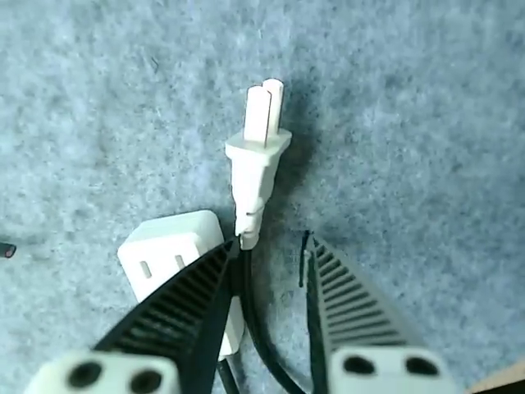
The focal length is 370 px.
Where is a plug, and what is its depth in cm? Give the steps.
Pixel: (254, 151)
Edge pixels: (226, 153), (276, 169)
Size in the image = √((276 - 226)² + (169 - 153)²) = 52 px
Physical size ≈ 1.5 cm
Distance from the camera = focal length × physical size / size in the image = 370 × 1.5 / 52 = 10.7 cm
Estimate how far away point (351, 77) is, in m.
0.110
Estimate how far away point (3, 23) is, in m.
0.121
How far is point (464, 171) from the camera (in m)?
0.113
